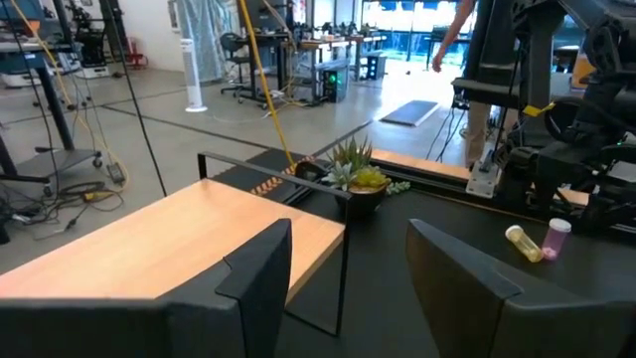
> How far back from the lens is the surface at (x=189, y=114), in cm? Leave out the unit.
412.1
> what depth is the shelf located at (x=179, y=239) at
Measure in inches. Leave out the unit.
11.3
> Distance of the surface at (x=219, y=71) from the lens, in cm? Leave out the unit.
528.0
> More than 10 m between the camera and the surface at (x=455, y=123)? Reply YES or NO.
NO.
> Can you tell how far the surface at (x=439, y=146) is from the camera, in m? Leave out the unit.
3.314
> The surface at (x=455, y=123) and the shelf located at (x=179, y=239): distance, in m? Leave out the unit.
4.155
